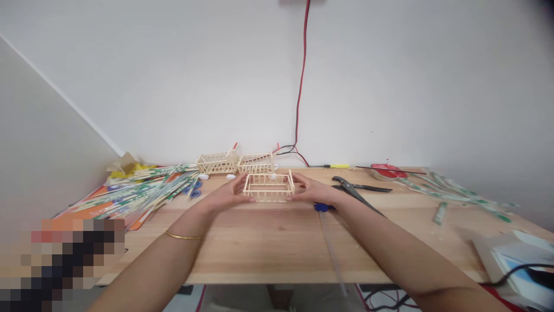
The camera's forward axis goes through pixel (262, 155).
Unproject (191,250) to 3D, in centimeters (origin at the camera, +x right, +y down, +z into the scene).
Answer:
(-13.4, 23.6, 25.8)

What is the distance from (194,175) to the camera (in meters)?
0.485

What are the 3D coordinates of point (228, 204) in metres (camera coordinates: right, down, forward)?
(-0.079, 0.146, 0.313)

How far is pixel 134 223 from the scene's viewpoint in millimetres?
332

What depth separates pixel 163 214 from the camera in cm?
36.7

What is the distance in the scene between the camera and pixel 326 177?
495 millimetres

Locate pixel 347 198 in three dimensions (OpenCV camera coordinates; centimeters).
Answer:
(18.2, 12.0, 29.4)

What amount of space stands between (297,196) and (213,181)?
12.21 inches

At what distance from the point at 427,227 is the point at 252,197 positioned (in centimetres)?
42.9

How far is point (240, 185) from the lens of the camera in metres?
0.397

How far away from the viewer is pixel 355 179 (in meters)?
0.479

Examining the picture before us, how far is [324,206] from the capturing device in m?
0.362

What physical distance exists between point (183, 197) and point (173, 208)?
0.138 ft

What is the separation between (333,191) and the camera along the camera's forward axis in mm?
306

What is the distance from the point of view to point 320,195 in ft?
1.003
